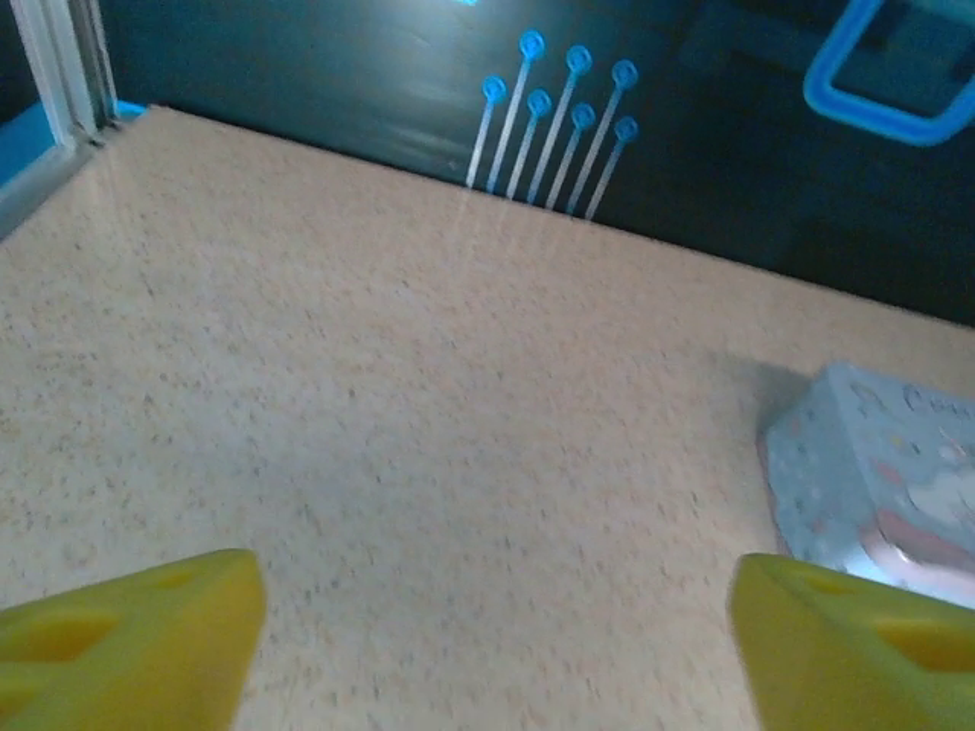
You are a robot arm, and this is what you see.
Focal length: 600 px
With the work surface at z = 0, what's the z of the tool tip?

18.6 cm

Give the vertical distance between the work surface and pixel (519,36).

12.7 cm

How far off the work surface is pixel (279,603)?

0.0 cm

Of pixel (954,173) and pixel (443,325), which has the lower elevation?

pixel (443,325)

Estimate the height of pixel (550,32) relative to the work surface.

13.6 cm

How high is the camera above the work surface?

27.5 cm

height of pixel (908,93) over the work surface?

17.0 cm

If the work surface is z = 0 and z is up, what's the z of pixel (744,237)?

2.3 cm

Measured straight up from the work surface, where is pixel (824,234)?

4.7 cm

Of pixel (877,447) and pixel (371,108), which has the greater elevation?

pixel (877,447)

